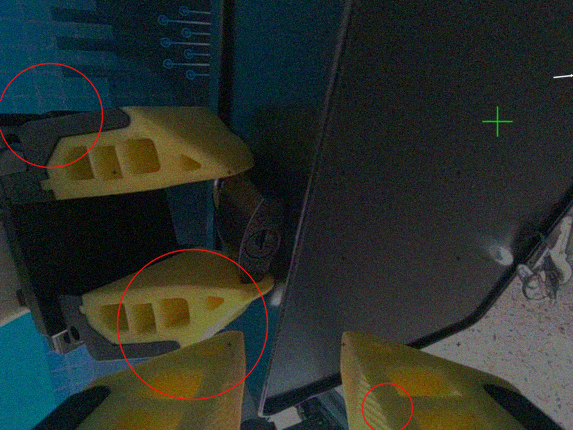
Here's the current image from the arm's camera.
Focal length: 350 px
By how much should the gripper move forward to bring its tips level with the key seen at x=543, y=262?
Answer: 10.6 centimetres
